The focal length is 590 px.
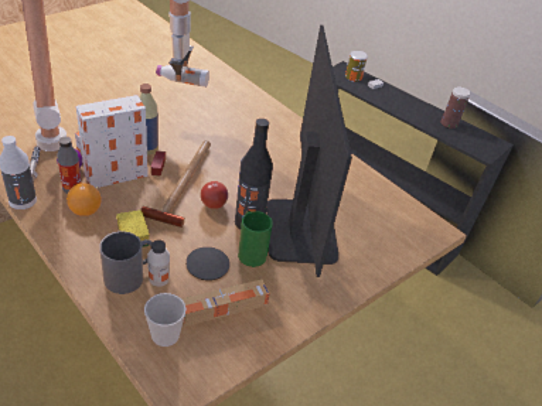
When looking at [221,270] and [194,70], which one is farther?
[194,70]

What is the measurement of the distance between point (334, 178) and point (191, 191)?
546mm

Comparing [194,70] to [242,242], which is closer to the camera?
[242,242]

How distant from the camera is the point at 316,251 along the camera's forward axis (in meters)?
1.25

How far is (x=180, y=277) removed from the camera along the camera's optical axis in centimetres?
132.7

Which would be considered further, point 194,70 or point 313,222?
point 194,70

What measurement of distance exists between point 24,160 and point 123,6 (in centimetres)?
117.6

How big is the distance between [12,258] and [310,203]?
1632 millimetres

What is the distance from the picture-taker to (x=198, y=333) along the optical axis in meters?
1.22

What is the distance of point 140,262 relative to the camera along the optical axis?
4.109 feet

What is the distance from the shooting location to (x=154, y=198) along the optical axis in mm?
1515

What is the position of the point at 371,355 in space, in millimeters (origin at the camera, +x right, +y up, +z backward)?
(390, -595, -2304)

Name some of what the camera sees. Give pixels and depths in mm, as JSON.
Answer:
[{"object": "bottle", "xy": [186, 75], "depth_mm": 1640}, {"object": "box", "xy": [225, 302], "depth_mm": 1235}, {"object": "coaster", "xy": [207, 263], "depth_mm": 1364}]

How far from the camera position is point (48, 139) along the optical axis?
1593 millimetres

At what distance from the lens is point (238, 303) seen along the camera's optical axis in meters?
1.25

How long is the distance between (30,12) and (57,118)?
0.949 feet

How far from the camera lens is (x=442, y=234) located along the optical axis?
5.065ft

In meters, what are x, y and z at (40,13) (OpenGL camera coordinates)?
(-0.542, 0.445, -1.378)
